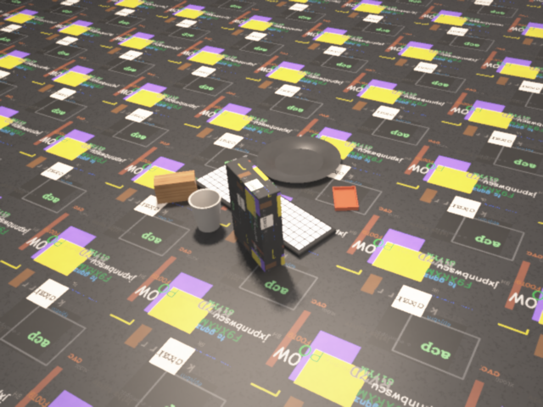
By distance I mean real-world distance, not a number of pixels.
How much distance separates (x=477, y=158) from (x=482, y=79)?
20.30 inches

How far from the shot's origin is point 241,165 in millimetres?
1373

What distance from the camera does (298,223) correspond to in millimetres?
1512

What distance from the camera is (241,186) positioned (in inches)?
52.73

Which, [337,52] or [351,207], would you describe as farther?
[337,52]

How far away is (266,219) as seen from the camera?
51.71 inches

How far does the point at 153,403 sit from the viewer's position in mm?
1141

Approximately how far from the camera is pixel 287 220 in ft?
5.011

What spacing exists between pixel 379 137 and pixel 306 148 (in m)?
0.231

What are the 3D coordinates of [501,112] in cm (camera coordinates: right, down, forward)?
(73.7, -29.2, 191.8)

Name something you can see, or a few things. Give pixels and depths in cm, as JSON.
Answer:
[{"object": "cup", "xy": [208, 214], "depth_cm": 148.7}, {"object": "plate", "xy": [299, 158], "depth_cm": 176.7}]

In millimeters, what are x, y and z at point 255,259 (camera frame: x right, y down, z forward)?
(-37, 133, 1430)

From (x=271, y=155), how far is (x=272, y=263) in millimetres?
475

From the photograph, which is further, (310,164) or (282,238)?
(310,164)

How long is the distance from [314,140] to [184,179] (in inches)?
17.32

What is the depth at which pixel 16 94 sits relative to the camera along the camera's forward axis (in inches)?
87.65

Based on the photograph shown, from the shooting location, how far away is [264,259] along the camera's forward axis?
4.521 feet

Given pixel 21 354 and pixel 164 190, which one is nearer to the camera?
pixel 21 354
